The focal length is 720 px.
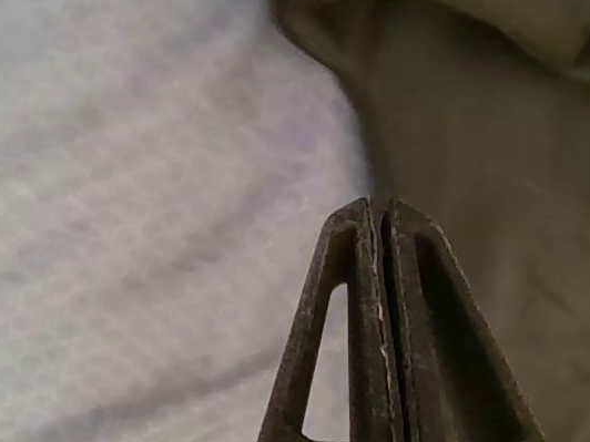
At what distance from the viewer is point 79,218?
20.2cm

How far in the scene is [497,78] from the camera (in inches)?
9.24

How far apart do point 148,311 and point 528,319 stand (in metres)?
0.13

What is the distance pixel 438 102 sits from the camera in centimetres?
22.8

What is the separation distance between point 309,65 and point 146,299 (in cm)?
8.5

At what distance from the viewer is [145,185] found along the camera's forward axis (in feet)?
0.68

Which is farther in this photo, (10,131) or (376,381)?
(10,131)

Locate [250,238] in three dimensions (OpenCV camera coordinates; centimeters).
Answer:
(-1.4, 0.6, 22.4)

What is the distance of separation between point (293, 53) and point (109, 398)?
11.9 cm

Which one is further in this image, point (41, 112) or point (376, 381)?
point (41, 112)

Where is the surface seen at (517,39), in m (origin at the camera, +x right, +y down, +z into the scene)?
(0.069, -0.056, 0.225)

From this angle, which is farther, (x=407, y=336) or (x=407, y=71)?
(x=407, y=71)

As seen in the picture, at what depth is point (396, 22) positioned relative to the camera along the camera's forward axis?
0.22 m

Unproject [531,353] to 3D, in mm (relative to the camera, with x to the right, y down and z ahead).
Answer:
(88, 50, 268)

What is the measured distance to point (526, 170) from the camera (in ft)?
0.80

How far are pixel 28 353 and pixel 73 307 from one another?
19mm

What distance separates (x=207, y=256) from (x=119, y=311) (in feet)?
0.10

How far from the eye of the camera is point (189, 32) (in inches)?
7.87

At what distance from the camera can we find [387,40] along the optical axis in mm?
217

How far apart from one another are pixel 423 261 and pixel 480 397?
0.03m

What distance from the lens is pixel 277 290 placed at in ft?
0.76
